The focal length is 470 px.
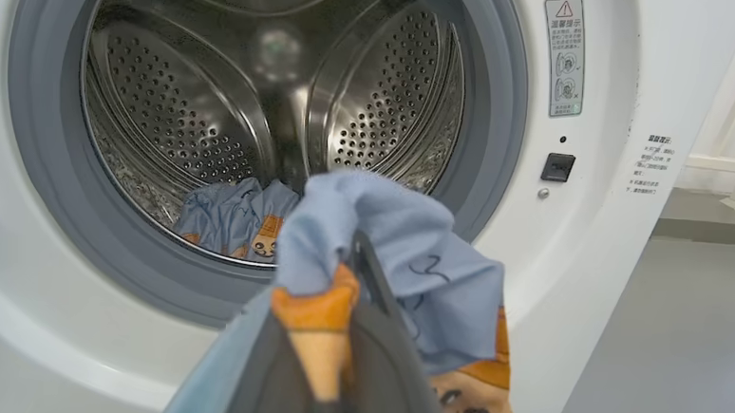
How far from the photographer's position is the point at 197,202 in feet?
1.773

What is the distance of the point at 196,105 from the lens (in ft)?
2.050

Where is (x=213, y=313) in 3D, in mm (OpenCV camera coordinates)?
(-121, 84, 365)

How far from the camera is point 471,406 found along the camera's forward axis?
0.125 m

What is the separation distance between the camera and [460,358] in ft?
0.394

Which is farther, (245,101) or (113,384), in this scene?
(245,101)

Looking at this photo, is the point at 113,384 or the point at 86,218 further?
the point at 113,384

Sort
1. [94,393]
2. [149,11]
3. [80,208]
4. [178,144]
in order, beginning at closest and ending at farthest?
1. [80,208]
2. [94,393]
3. [149,11]
4. [178,144]

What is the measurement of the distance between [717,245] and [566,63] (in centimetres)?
138.9

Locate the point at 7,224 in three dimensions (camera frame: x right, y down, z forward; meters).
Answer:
(-0.243, 0.013, 0.297)

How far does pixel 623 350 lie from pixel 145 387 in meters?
0.875

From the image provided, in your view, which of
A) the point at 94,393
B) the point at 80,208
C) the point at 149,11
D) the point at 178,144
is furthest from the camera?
the point at 178,144

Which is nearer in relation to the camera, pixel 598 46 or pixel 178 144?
pixel 598 46

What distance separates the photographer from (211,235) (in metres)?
0.515

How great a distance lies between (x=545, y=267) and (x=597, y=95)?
14.6 cm

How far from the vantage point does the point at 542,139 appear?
0.345m

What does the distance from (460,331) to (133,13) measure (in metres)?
0.598

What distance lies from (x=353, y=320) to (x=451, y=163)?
343 mm

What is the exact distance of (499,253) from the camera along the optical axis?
39.1 cm

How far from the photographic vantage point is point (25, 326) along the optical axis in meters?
0.330

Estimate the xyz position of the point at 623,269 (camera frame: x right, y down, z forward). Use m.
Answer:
(0.215, 0.052, 0.400)

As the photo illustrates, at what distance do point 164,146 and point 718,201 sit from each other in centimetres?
164.5

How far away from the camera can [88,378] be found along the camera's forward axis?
0.354 meters
